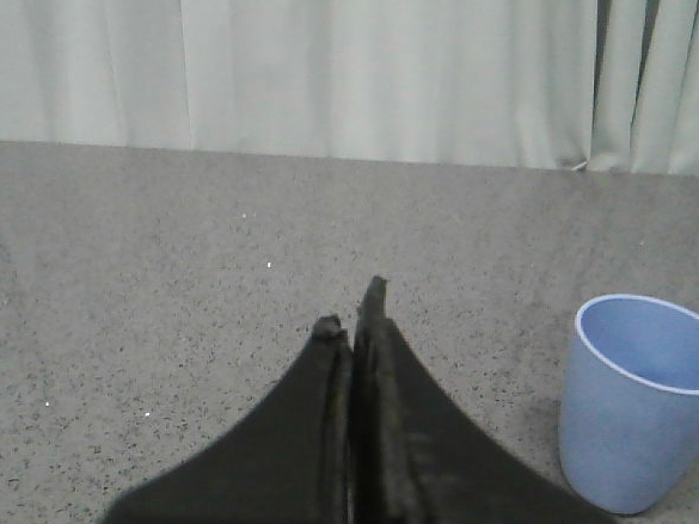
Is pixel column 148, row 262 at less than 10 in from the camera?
no
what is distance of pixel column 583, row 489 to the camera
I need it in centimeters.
33.7 cm
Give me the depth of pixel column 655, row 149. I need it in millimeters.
760 mm
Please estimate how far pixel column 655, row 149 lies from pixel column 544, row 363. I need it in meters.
0.466 m
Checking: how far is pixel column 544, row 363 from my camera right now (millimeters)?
442 mm
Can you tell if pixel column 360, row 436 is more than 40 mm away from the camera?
yes
